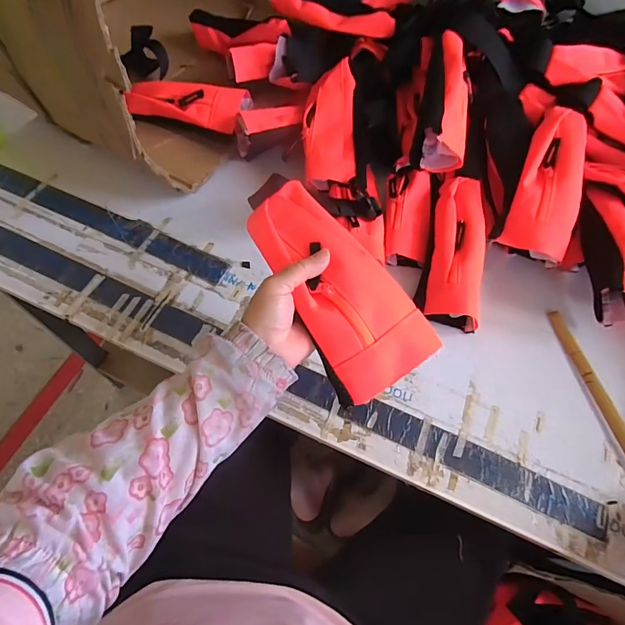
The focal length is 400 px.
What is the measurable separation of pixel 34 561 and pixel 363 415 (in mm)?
337

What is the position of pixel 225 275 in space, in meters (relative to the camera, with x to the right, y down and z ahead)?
(-0.123, -0.052, 0.560)

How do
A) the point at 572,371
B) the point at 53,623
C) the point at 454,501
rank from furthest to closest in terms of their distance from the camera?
1. the point at 572,371
2. the point at 454,501
3. the point at 53,623

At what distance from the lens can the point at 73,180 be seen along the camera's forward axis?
2.022 ft

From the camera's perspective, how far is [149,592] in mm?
388

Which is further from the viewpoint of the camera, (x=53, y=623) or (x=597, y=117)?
(x=597, y=117)

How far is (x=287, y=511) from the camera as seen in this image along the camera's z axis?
0.544 meters

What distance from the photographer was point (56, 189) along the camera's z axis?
0.608 m

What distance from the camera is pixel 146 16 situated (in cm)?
78.2

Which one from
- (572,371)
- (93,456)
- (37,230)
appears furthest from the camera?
(37,230)

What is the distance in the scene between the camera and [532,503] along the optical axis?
0.447 meters

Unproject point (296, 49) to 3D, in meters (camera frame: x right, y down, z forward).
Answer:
(-0.028, -0.450, 0.677)

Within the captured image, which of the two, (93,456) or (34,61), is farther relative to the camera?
(34,61)

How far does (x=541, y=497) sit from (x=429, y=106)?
521mm

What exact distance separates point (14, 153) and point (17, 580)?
651mm

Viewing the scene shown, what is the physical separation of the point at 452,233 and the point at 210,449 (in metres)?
0.413

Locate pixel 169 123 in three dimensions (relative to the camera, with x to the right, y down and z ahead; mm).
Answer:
(-242, -321, 669)

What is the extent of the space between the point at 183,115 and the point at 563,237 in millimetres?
586

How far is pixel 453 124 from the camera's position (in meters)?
0.527

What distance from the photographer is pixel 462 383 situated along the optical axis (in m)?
0.510

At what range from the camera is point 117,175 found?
628mm

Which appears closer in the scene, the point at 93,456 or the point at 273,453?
the point at 93,456
